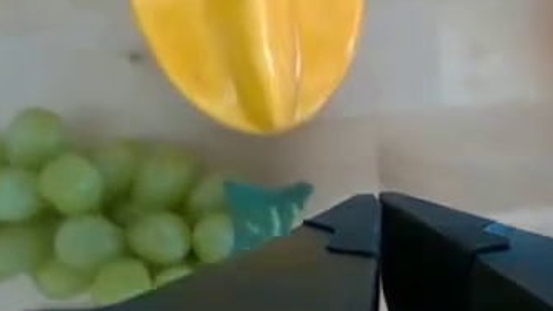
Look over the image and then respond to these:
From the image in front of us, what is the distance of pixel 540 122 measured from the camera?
0.730 feet

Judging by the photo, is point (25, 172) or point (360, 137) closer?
point (25, 172)

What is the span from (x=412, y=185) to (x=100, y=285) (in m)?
0.125

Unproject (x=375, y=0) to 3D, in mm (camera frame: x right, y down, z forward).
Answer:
(41, -63, 215)

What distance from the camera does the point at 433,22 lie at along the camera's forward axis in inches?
8.53

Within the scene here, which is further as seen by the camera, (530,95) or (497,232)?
(530,95)

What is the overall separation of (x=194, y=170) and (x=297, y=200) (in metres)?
0.038

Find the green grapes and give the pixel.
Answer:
[57,210]

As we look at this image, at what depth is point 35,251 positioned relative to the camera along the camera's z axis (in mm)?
182

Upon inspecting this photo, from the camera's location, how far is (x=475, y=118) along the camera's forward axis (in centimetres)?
22.1

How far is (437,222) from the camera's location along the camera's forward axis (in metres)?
0.081

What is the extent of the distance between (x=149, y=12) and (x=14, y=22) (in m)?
0.071

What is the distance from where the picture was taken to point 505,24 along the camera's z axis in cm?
21.8

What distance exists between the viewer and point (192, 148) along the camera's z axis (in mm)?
218

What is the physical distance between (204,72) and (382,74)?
8.0cm

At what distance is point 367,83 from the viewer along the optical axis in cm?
21.8

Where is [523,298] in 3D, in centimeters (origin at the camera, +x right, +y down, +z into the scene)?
(2.5, 1.4, 5.3)
